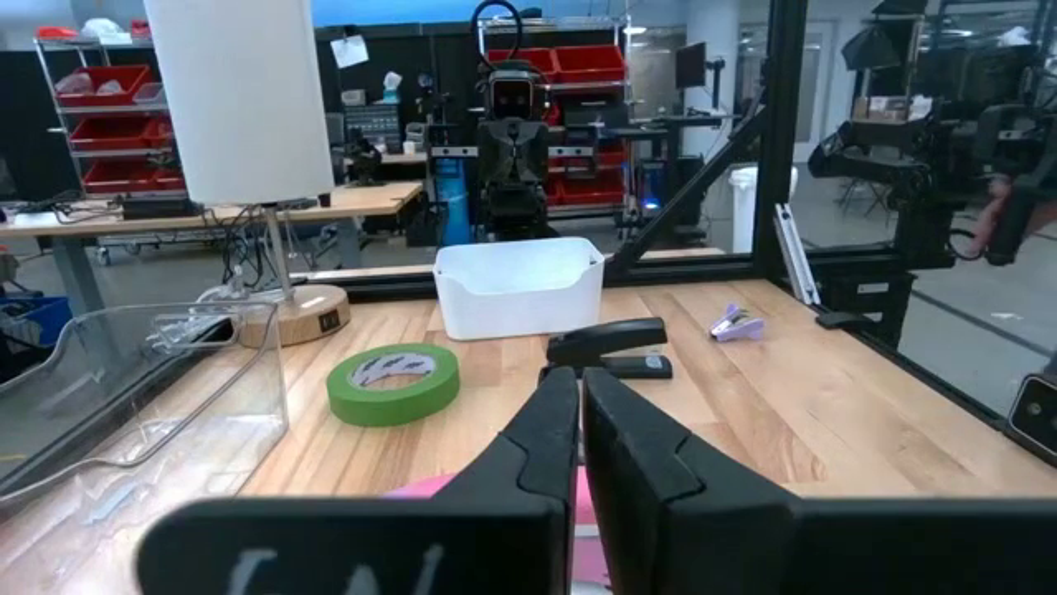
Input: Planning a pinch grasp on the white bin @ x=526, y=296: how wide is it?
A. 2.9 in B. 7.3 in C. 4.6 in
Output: B. 7.3 in
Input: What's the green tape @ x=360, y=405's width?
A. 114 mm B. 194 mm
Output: A. 114 mm
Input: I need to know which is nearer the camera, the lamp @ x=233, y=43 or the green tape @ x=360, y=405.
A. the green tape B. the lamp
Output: A. the green tape
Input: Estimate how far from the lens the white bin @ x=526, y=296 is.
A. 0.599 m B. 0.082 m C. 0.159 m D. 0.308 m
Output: A. 0.599 m
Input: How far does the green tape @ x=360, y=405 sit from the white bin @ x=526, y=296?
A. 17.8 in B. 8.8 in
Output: B. 8.8 in
